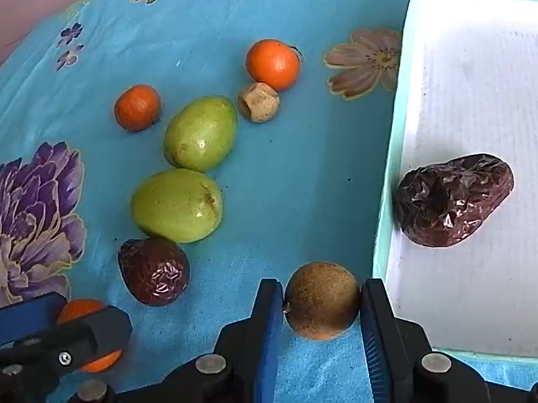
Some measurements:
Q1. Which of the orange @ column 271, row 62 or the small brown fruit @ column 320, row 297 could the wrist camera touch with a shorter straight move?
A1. the small brown fruit

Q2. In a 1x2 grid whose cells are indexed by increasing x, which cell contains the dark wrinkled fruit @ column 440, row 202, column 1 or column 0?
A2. column 1

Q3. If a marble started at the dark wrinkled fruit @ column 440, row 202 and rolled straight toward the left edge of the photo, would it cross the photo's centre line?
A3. yes

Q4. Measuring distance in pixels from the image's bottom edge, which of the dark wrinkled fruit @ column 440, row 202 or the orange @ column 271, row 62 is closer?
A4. the dark wrinkled fruit

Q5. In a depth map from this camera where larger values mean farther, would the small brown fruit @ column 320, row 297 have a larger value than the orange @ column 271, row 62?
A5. no

